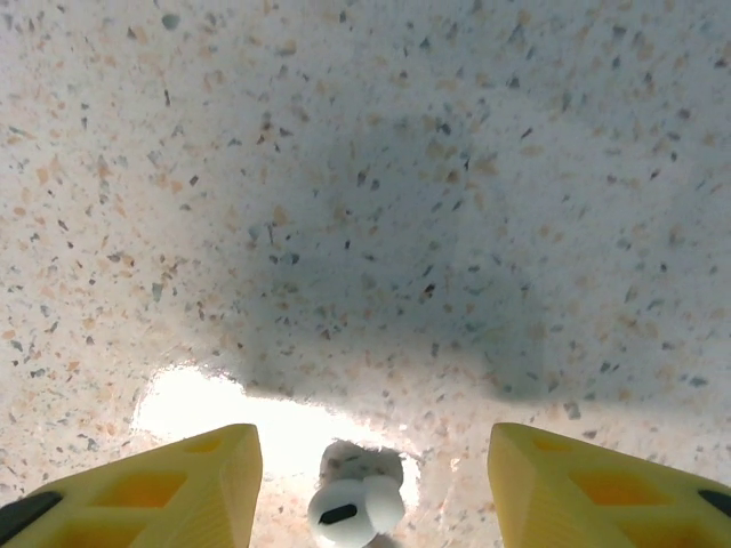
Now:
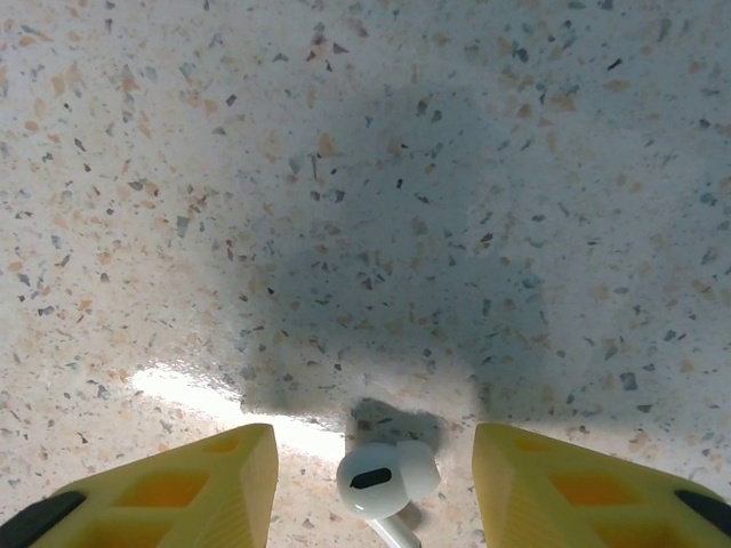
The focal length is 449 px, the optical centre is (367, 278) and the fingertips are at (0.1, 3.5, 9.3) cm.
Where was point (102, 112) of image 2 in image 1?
[81, 196]
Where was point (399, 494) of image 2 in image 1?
[366, 528]
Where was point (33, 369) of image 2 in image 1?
[28, 427]
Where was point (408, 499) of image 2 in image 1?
[375, 532]
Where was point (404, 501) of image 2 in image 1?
[372, 534]
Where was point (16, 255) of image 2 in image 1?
[9, 324]
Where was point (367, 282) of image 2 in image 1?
[325, 333]
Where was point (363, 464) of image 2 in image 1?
[332, 500]
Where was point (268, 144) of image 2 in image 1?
[229, 216]
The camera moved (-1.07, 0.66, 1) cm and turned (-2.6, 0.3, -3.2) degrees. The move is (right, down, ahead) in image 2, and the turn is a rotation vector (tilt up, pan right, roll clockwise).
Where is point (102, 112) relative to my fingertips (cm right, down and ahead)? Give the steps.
Same point in image 1: (81, 196)
Lens distortion: small
With the camera's turn undone = (81, 196) rotated by (2.6, -0.3, 3.2) degrees = (80, 158)
Disparity in y = 158 − 112 = 46 px
Pixels from centre = 158 − 278 = -120 px
Depth = (focal length × move down − pixels from centre × move ahead) ÷ disparity = (449 × 0.66 − (-120) × 1) ÷ 46 = (296.34 − (-120)) ÷ 46 = 416.34 ÷ 46 = 9.1 cm
Right of the camera = (x − centre x) × depth ÷ focal length = (102 − 367) × 9.1 ÷ 449 = -5.4 cm
Down from the camera = (y − centre y) × depth ÷ focal length = (112 − 278) × 9.1 ÷ 449 = -3.4 cm
From the fingertips = (right, down, depth) − fingertips = (-5.4, -3.4, 9.1) − (0.1, 3.5, 9.3) = (-5.5, -6.9, -0.2) cm
Between the fingers? no
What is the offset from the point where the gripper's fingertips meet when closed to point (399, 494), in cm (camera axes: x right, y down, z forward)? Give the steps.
Same point in image 1: (366, 528)
Lens distortion: small
With the camera's turn undone = (366, 528) rotated by (2.6, -0.3, 3.2) degrees = (351, 501)
Disparity in x = 351 − 399 = -48 px
Pixels from centre = 351 − 367 = -16 px
Depth = (focal length × move right − pixels from centre × move ahead) ÷ disparity = (449 × (-1.07) − (-16) × 1) ÷ (-48) = (-480.43 − (-16)) ÷ (-48) = -464.43 ÷ (-48) = 9.7 cm
Right of the camera = (x − centre x) × depth ÷ focal length = (399 − 367) × 9.7 ÷ 449 = 0.7 cm
Down from the camera = (y − centre y) × depth ÷ focal length = (494 − 278) × 9.7 ÷ 449 = 4.7 cm
From the fingertips = (right, down, depth) − fingertips = (0.7, 4.7, 9.7) − (0.1, 3.5, 9.3) = (0.6, 1.2, 0.4) cm
Between the fingers? maybe
